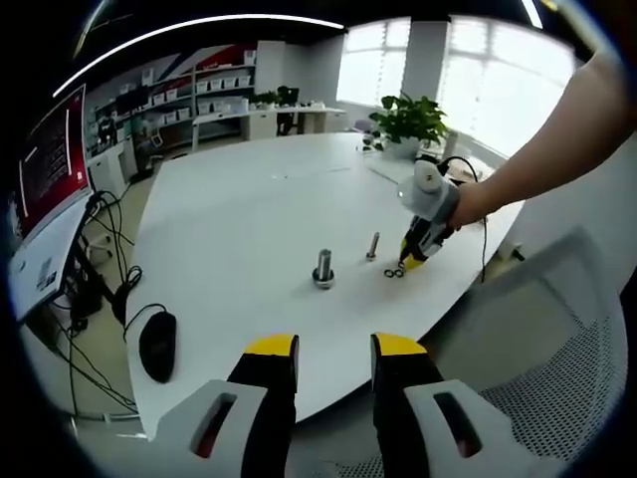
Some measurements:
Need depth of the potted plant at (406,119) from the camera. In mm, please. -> About 860 mm.
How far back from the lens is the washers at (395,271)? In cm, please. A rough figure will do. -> The camera is 38 cm from the washers at (395,271).
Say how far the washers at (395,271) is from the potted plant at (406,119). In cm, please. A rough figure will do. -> About 85 cm.
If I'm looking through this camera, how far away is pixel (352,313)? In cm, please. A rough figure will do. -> Roughly 31 cm.
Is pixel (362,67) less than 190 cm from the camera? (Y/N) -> N.
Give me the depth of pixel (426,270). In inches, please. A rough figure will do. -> It's roughly 15 in from the lens.
